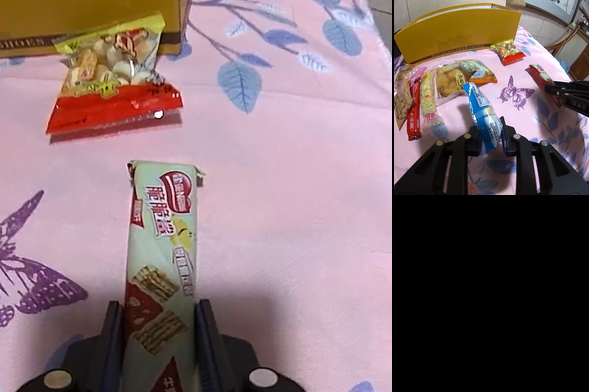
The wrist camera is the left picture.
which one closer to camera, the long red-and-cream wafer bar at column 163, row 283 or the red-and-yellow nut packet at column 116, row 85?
long red-and-cream wafer bar
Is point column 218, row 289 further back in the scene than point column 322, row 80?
No
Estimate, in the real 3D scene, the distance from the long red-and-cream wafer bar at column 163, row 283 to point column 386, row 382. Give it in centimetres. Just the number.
10.4
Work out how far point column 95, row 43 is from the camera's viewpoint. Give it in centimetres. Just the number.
18.7
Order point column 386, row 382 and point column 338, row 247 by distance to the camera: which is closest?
point column 386, row 382
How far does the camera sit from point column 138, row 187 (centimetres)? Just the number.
13.8
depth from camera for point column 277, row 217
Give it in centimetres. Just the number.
15.9
